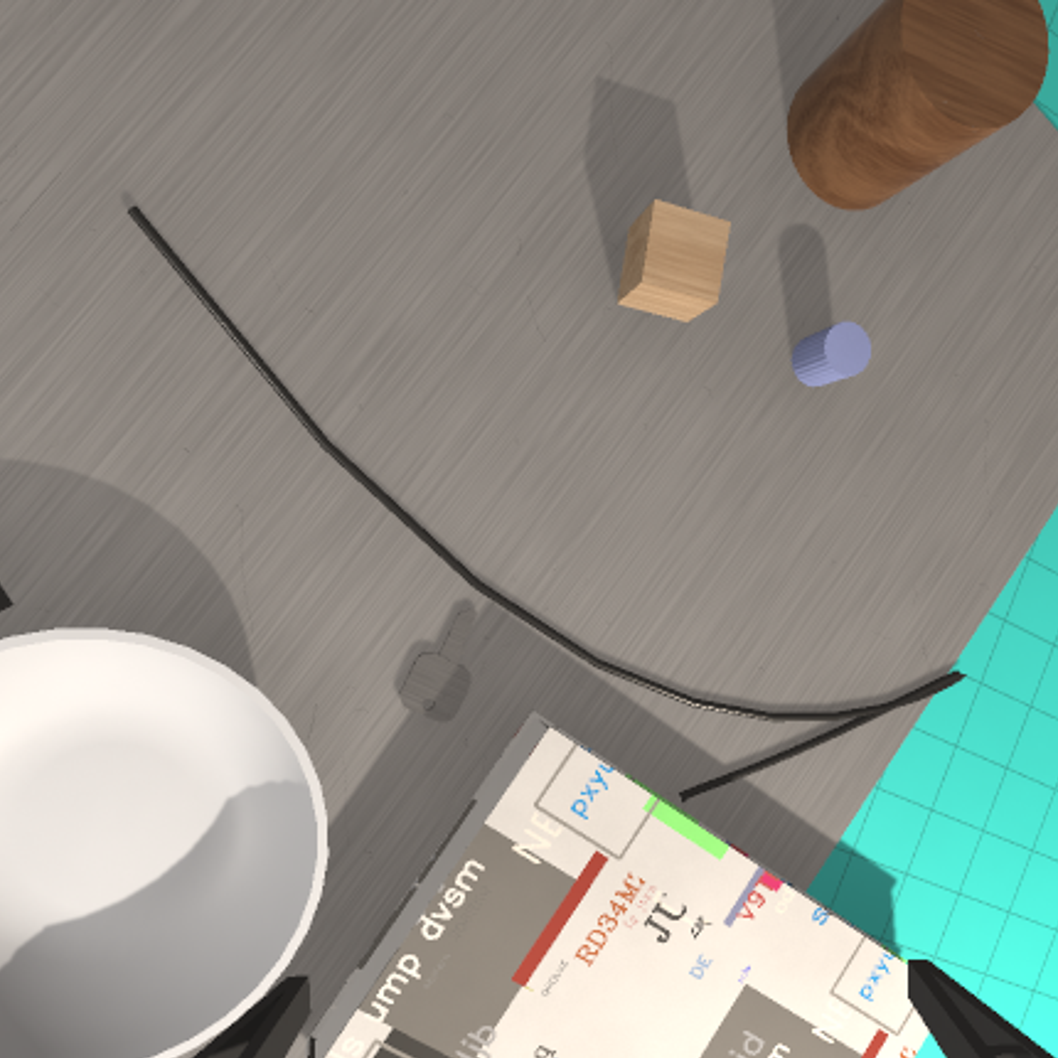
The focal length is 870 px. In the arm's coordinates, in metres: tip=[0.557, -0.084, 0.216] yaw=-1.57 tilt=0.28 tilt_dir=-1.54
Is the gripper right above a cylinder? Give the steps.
Cylinder: at (914, 94)
Where the gripper would land: (460, 728)
Gap right in the image ≈ 0.132 m
Gap up in the image ≈ 0.195 m
Image right, in the arm's axes = (cos(yaw), sin(yaw)) = (cos(-1.57), sin(-1.57)) = (0.001, -1.000)
Image up, in the arm's axes = (-sin(yaw), cos(yaw)) = (1.000, 0.001)
Move = gap right × image right + gap up × image up = 0.132 × (0.001, -1.000) + 0.195 × (1.000, 0.001) = (0.195, -0.132) m
Goal = tip + move = (0.557, -0.084) + (0.195, -0.132) = (0.752, -0.216) m
Distance to move = √(0.195² + (-0.132)²) = 0.235 m
Lined up (within 0.02 m)? 0.235 ≥ 0.02, so no
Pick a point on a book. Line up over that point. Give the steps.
Book: at (613, 995)
Where the gripper would land: (460, 728)
Gap right in the image ≈ 0.045 m
Gap up in the image ≈ -0.087 m
Image right, in the arm's axes = (cos(yaw), sin(yaw)) = (cos(-1.57), sin(-1.57)) = (0.001, -1.000)
Image up, in the arm's axes = (-sin(yaw), cos(yaw)) = (1.000, 0.001)
Move = gap right × image right + gap up × image up = 0.045 × (0.001, -1.000) + (-0.087) × (1.000, 0.001) = (-0.087, -0.045) m
Goal = tip + move = (0.557, -0.084) + (-0.087, -0.045) = (0.470, -0.129) m
Distance to move = √((-0.087)² + (-0.045)²) = 0.098 m
Lined up before moving (within 0.02 m)? 0.098 ≥ 0.02, so no
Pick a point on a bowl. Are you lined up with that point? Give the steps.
Bowl: at (67, 857)
Where the gripper would land: (460, 728)
Gap right in the image ≈ -0.118 m
Gap up in the image ≈ -0.028 m
Image right, in the arm's axes = (cos(yaw), sin(yaw)) = (cos(-1.57), sin(-1.57)) = (0.001, -1.000)
Image up, in the arm's axes = (-sin(yaw), cos(yaw)) = (1.000, 0.001)
Move = gap right × image right + gap up × image up = -0.118 × (0.001, -1.000) + (-0.028) × (1.000, 0.001) = (-0.028, 0.118) m
Goal = tip + move = (0.557, -0.084) + (-0.028, 0.118) = (0.529, 0.034) m
Distance to move = √((-0.028)² + 0.118²) = 0.121 m
Lined up (within 0.02 m)? 0.121 ≥ 0.02, so no
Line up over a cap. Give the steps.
Cap: at (832, 355)
Where the gripper would land: (460, 728)
Gap right in the image ≈ 0.130 m
Gap up in the image ≈ 0.127 m
Image right, in the arm's axes = (cos(yaw), sin(yaw)) = (cos(-1.57), sin(-1.57)) = (0.001, -1.000)
Image up, in the arm's axes = (-sin(yaw), cos(yaw)) = (1.000, 0.001)
Move = gap right × image right + gap up × image up = 0.130 × (0.001, -1.000) + 0.127 × (1.000, 0.001) = (0.127, -0.130) m
Goal = tip + move = (0.557, -0.084) + (0.127, -0.130) = (0.684, -0.214) m
Distance to move = √(0.127² + (-0.130)²) = 0.182 m
Lined up before moving (within 0.02 m)? 0.182 ≥ 0.02, so no
